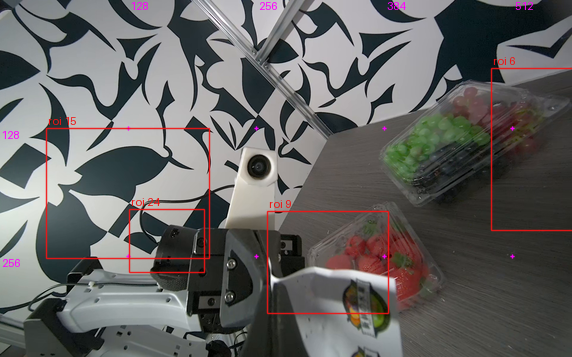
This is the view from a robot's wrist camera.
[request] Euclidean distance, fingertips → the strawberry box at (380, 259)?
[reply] Estimated at 297 mm.
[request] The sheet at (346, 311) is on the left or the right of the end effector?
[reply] Right, that's it.
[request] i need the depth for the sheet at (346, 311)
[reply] That's 77 mm.
